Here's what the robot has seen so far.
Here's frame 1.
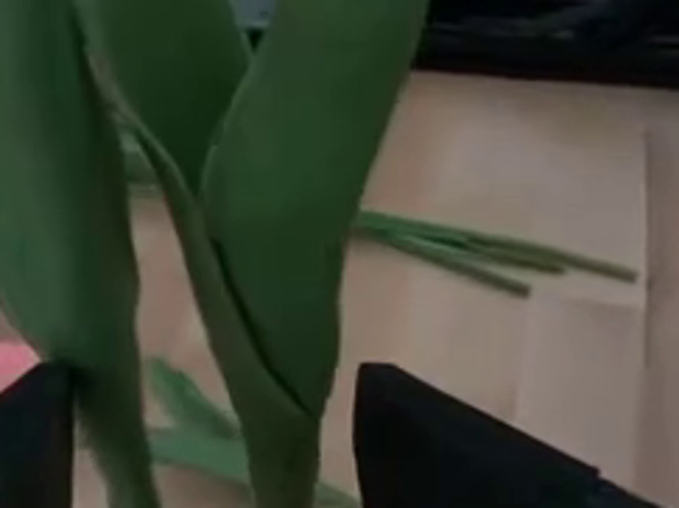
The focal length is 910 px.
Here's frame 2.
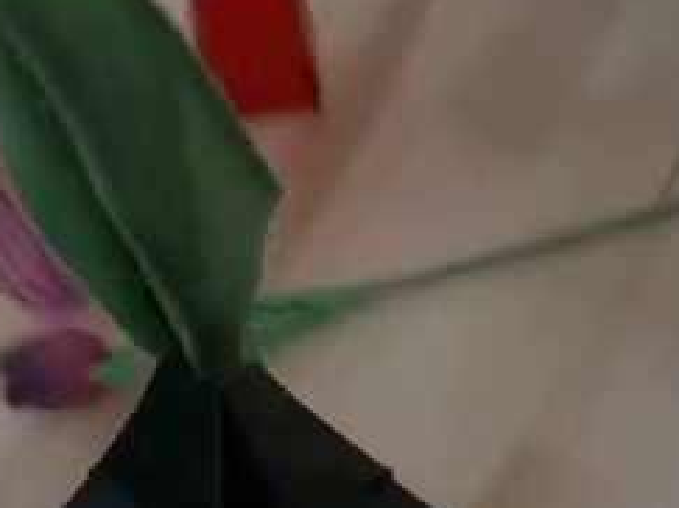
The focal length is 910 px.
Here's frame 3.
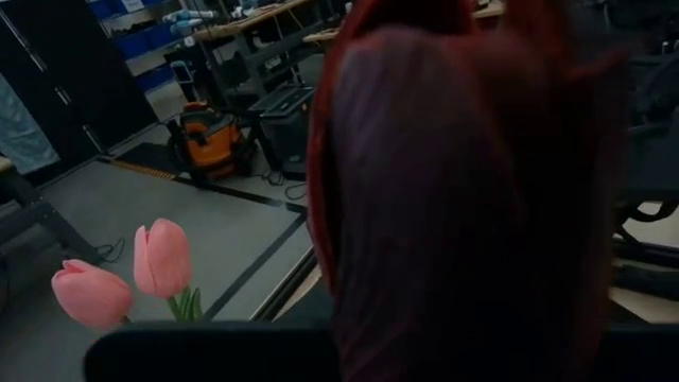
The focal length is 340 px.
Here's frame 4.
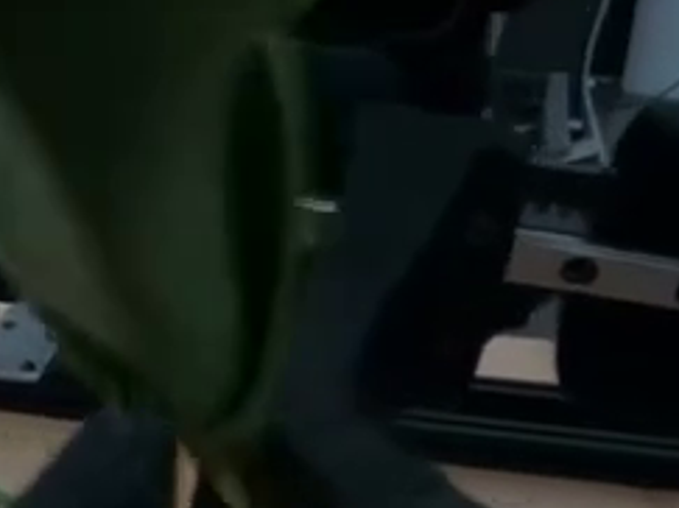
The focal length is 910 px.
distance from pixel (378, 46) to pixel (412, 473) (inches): 5.2
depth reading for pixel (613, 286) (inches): 7.4
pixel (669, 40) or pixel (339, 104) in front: pixel (339, 104)
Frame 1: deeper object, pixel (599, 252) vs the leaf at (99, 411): pixel (599, 252)
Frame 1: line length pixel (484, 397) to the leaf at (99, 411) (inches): 10.8
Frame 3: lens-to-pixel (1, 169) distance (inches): 72.0
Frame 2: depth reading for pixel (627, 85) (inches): 15.9
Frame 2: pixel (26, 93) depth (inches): 3.7
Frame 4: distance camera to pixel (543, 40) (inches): 108.9
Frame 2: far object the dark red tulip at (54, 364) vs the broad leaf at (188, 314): dark red tulip
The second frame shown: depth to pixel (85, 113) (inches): 3.7
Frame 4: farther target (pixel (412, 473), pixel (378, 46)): pixel (378, 46)
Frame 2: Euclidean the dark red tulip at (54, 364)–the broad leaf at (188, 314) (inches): 10.7
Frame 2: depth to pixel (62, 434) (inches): 14.3
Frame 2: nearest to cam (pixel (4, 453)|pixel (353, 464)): pixel (353, 464)
